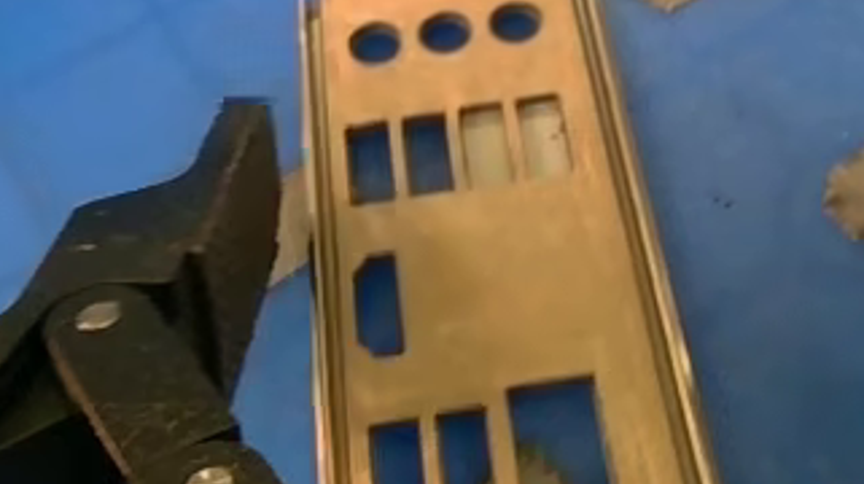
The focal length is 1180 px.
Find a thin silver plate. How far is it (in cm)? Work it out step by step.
Position in the image: (493, 318)
Opposite edges: (313, 338), (666, 276)
Apparent span = sqrt((666 - 313)^2 + (338 - 276)^2) = 358 px
Real span ≈ 4.7 cm
Distance from the camera = focal length * real span / apparent span = 1180 * 4.7 / 358 = 15.5 cm
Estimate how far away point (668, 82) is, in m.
0.18
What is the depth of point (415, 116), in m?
0.17
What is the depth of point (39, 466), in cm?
10.6
